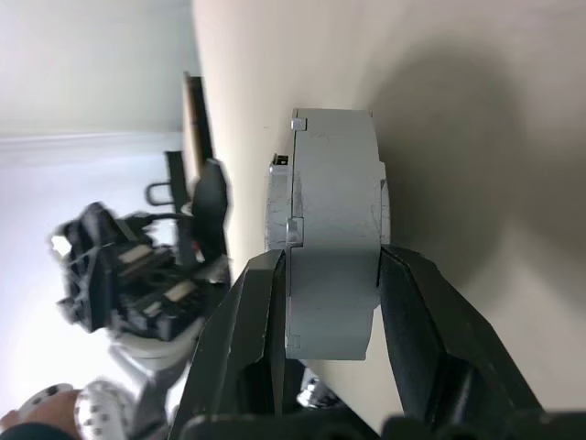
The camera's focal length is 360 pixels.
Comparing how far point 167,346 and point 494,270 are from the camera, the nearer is point 494,270.
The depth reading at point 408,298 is 7.5cm.
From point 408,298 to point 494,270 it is 4.5cm.
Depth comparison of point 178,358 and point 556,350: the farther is point 178,358.
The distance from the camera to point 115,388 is 26.8cm.
